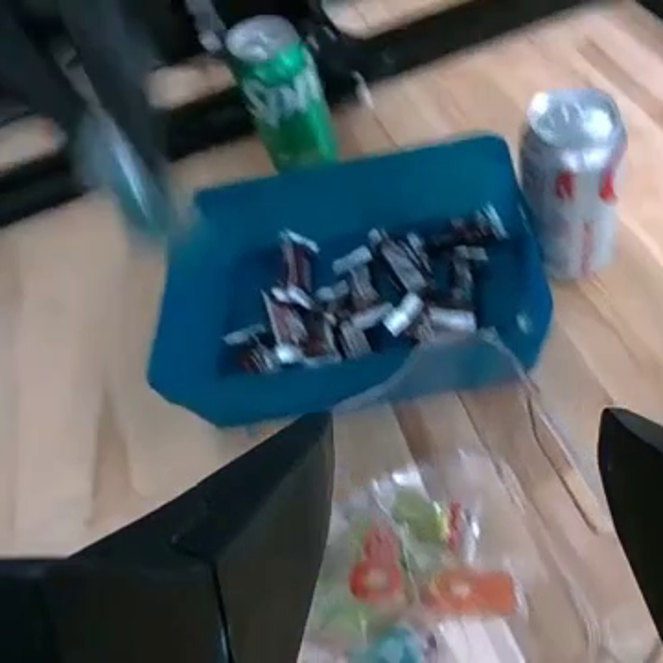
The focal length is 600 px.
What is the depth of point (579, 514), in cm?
34.5
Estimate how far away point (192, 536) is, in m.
0.062
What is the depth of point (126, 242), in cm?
54.6
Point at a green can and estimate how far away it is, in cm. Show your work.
Location: (271, 69)
Edge pixels: (247, 108), (319, 77)
Size in pixels = sqrt((319 - 247)^2 + (108 - 77)^2) = 78 px
Actual size ≈ 6.6 cm
Distance = focal length * actual size / size in pixels = 600 * 6.6 / 78 = 50.8 cm
